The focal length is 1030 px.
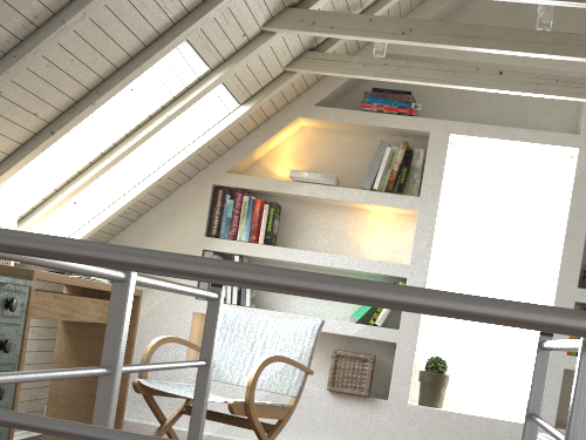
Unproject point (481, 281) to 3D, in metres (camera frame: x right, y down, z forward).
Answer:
(0.97, 0.32, 5.38)

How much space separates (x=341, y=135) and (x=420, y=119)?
449 mm

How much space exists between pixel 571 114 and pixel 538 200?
45 centimetres

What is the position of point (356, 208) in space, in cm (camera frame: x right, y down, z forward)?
(32, -5, 535)

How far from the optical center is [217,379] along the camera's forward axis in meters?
4.24

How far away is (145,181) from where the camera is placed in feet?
15.8

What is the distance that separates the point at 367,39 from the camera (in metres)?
4.09

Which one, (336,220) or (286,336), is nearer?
(286,336)

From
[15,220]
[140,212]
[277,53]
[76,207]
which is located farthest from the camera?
[140,212]

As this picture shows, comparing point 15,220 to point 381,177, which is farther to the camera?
point 381,177

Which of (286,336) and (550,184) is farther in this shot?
(550,184)

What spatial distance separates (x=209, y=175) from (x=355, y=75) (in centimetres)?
100

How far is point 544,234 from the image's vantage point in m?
5.29

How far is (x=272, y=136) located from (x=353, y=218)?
588 millimetres

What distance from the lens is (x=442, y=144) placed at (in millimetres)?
5126

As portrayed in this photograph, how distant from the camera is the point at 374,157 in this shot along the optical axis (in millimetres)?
5179

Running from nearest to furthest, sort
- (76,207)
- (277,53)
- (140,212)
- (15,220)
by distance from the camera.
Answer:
(15,220)
(277,53)
(76,207)
(140,212)

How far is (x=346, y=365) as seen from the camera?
503 cm

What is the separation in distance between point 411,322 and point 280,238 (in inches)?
32.7

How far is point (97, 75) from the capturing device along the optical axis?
356 centimetres

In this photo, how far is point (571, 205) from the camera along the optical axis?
5007 millimetres

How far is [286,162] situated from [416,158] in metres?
0.69

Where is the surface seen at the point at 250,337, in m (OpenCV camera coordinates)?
(-0.18, 0.49, 4.28)
